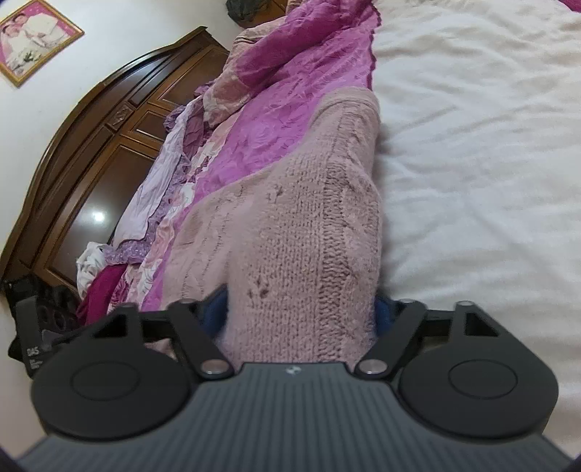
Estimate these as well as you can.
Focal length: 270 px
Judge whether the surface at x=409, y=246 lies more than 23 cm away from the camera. No.
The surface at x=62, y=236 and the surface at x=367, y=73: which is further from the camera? surface at x=62, y=236
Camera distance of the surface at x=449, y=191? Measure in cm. 13.4
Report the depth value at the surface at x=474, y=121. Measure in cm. 14.1
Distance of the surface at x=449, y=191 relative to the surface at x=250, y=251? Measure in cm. 11.2
